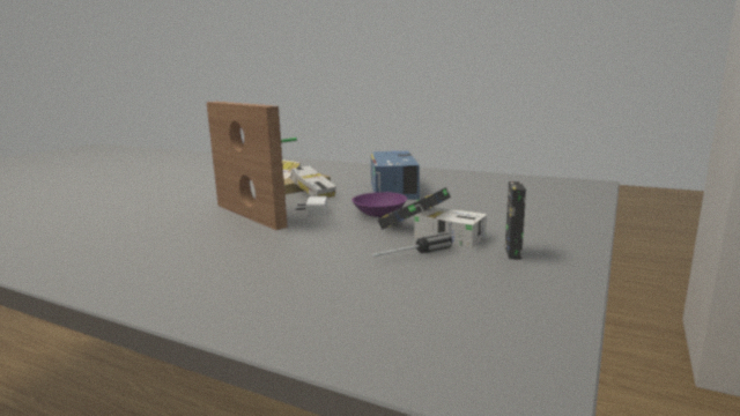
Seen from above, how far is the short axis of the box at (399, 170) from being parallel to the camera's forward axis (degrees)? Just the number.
87
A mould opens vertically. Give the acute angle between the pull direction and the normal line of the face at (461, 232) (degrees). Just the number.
90
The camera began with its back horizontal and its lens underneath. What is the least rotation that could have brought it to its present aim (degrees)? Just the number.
74
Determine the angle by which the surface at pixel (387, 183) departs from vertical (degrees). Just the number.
0
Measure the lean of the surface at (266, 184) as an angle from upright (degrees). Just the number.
0
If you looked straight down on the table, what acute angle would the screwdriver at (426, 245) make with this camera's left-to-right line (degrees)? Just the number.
26
